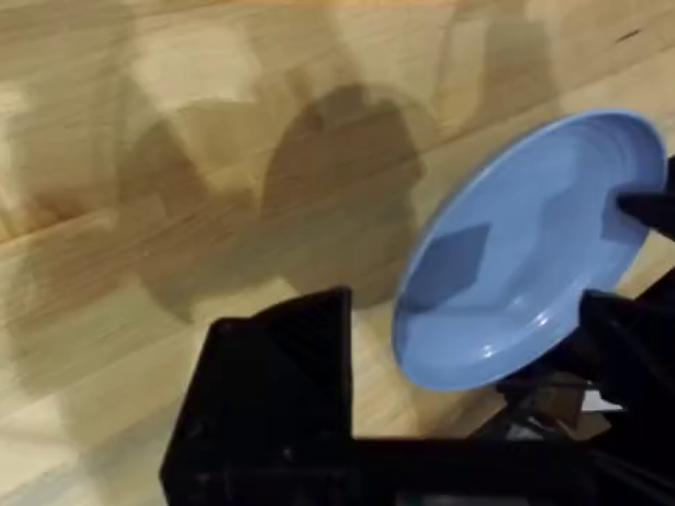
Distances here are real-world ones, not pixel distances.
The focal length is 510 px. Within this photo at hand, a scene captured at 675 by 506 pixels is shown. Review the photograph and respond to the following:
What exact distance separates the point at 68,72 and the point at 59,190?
0.06 m

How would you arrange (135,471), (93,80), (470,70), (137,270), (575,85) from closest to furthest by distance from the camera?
(93,80) < (137,270) < (135,471) < (470,70) < (575,85)

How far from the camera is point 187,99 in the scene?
0.31m

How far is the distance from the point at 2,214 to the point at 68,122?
0.193 feet

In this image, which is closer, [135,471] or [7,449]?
[7,449]

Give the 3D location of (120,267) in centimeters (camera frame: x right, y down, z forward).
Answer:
(-13.0, 0.9, 31.2)

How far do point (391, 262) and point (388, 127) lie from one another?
0.366 feet

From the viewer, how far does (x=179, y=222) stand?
1.069 feet

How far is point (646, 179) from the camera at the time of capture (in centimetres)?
27.7

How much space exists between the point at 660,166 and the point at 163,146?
28.1 centimetres

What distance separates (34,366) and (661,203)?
359 mm

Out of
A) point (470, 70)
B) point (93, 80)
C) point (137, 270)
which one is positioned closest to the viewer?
point (93, 80)

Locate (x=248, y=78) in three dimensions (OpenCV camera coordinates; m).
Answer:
(-0.057, -0.112, 0.330)

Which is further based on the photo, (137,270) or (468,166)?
(468,166)

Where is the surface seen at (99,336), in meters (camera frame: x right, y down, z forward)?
(-0.144, 0.051, 0.315)

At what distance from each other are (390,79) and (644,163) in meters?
0.19

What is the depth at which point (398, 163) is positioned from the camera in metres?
0.41

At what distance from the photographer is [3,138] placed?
0.875 ft

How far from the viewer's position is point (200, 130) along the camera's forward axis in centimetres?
32.0

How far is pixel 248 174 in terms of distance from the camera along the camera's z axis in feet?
1.13

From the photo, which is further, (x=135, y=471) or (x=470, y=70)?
(x=470, y=70)

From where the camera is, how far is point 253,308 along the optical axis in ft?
1.21

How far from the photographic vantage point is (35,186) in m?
0.28
